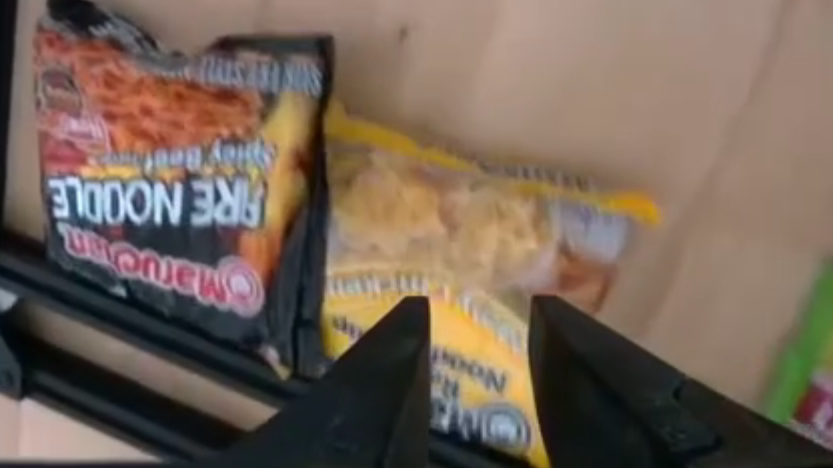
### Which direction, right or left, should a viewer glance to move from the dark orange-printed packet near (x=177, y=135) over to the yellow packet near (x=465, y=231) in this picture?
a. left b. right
b

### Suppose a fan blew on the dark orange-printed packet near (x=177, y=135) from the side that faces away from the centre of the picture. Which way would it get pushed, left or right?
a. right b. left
a

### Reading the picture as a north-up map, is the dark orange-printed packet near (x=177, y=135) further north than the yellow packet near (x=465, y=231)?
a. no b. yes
b

